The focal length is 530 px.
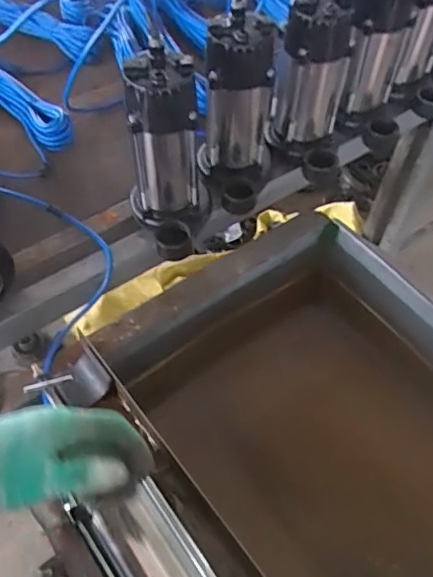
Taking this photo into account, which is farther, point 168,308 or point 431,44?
point 431,44

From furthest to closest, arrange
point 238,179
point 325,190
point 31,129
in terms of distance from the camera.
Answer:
point 325,190, point 31,129, point 238,179

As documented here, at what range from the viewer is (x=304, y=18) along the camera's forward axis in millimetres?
750

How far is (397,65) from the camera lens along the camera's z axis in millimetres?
895

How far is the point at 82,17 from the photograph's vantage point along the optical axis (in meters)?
1.023

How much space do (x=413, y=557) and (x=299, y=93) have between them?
69.6cm

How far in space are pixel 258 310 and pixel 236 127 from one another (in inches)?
10.84

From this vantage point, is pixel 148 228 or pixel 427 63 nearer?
pixel 148 228

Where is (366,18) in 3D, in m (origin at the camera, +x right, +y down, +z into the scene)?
(0.215, -0.387, 0.801)

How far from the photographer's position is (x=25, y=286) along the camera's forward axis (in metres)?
0.767

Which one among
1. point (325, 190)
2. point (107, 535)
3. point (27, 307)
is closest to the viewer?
point (107, 535)

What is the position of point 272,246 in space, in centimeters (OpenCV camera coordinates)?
(8.2, -6.0, 78.1)

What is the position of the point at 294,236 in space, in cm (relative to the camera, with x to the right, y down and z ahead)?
(11.6, -7.7, 80.4)

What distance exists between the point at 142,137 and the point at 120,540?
467 millimetres

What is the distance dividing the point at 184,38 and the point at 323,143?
1.285 feet

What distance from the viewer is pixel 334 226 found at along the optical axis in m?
0.838

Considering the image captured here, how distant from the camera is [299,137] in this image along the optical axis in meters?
0.865

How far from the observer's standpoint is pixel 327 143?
2.878ft

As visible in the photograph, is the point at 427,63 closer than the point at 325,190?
Yes

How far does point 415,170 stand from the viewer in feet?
4.040

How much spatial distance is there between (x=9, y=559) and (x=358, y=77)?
1222 mm

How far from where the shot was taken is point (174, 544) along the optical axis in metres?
0.481

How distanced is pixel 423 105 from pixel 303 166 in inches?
9.94
